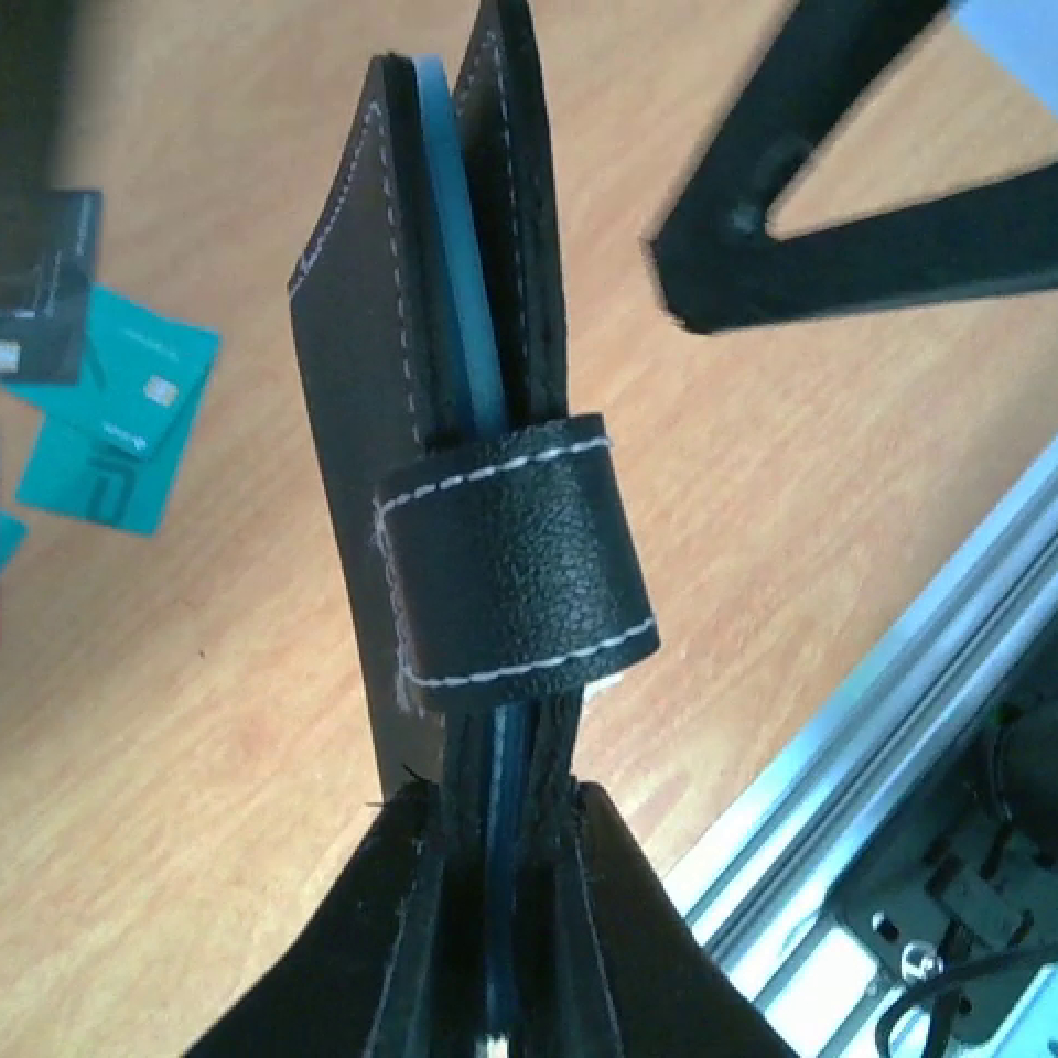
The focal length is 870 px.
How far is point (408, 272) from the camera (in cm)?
7.9
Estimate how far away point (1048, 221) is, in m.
0.082
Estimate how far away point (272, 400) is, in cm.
33.7
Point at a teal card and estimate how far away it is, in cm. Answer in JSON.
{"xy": [144, 369], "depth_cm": 33.3}
